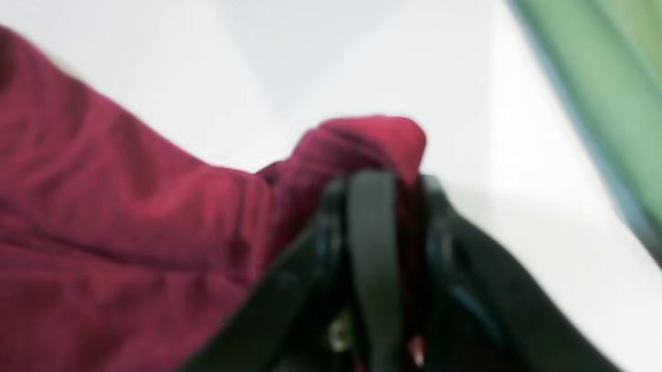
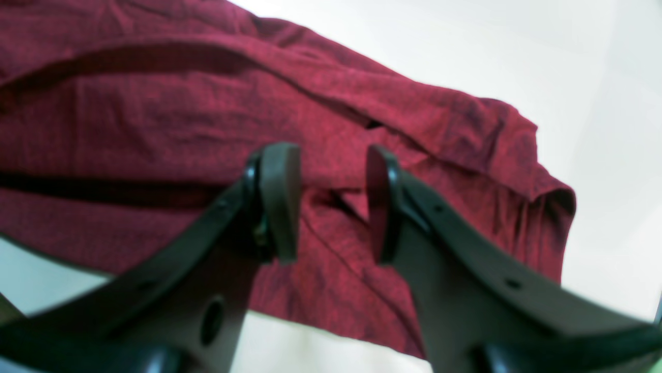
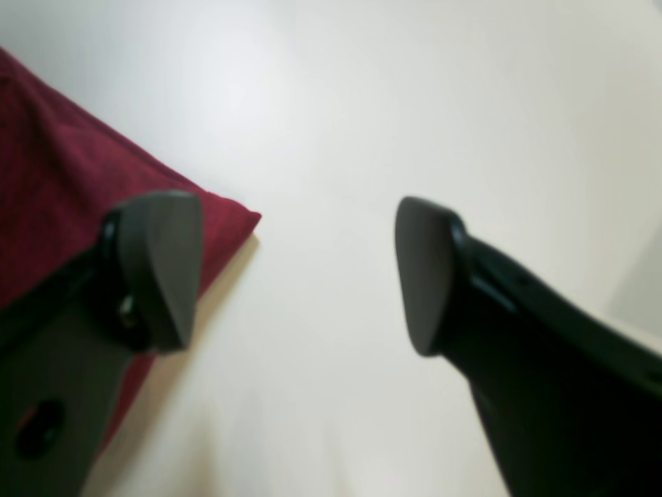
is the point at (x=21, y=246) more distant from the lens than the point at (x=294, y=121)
no
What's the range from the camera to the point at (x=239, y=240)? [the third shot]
22.5 centimeters
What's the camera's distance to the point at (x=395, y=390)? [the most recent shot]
24.4 centimeters
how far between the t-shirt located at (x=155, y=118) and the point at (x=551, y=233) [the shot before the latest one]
24.0 centimeters
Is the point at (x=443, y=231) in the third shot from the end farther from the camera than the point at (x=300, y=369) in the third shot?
no
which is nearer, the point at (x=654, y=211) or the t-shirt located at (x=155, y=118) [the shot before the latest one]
the t-shirt located at (x=155, y=118)
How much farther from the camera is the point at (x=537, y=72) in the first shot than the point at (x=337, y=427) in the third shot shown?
6.5 centimeters
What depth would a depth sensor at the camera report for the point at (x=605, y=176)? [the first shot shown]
25.9 centimeters
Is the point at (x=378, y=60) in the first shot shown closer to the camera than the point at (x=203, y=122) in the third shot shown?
no
